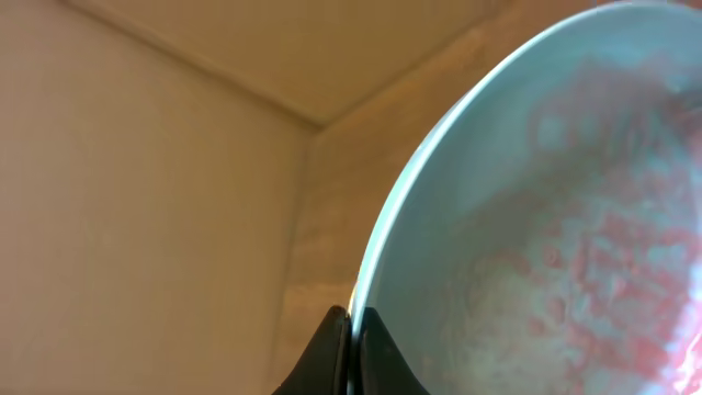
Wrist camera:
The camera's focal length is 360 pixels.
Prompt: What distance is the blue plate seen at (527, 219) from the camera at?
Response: about 12.4 centimeters

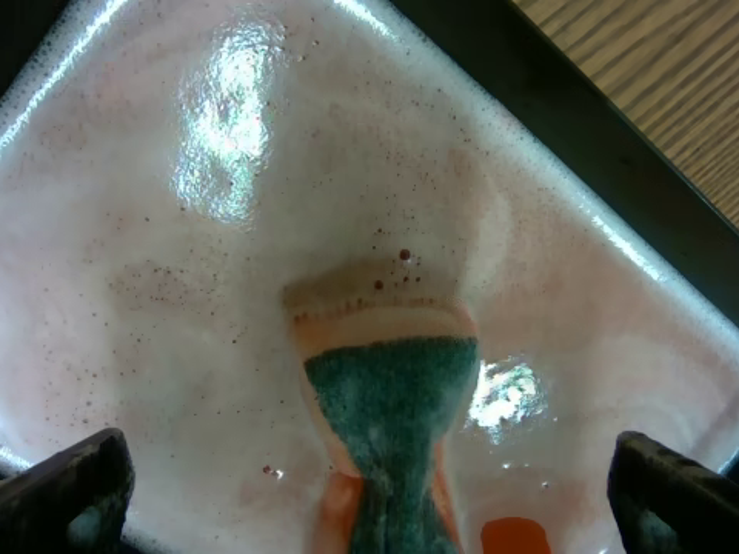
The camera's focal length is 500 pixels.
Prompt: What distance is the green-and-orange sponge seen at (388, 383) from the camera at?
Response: about 12.4 centimeters

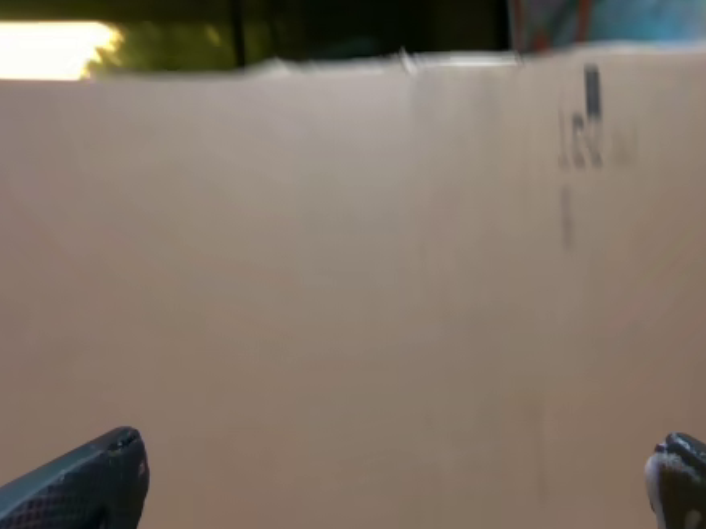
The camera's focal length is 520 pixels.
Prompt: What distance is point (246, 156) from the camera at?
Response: about 61.9 centimeters

